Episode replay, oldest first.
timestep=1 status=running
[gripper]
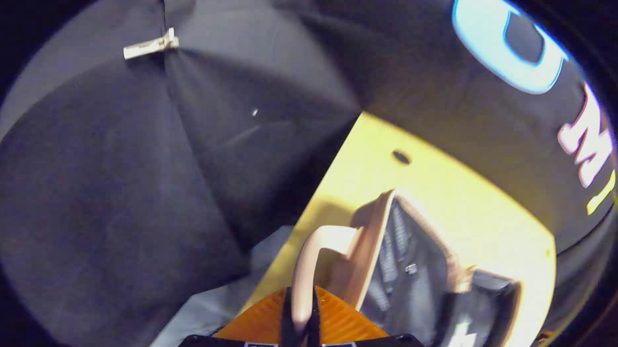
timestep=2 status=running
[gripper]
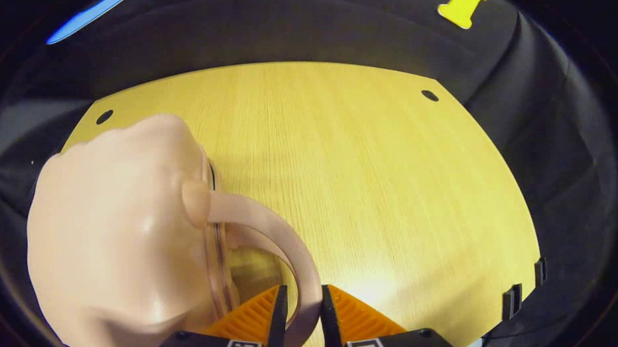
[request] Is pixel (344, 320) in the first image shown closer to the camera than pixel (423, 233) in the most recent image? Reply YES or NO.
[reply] YES.
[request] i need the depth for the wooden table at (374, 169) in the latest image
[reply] 0.269 metres.
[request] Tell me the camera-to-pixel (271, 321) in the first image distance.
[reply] 0.073 metres.
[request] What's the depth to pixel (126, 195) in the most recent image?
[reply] 0.094 metres.
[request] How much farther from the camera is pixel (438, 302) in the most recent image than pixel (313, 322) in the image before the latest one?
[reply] 0.101 metres.
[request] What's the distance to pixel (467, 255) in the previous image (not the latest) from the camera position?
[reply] 0.334 metres.
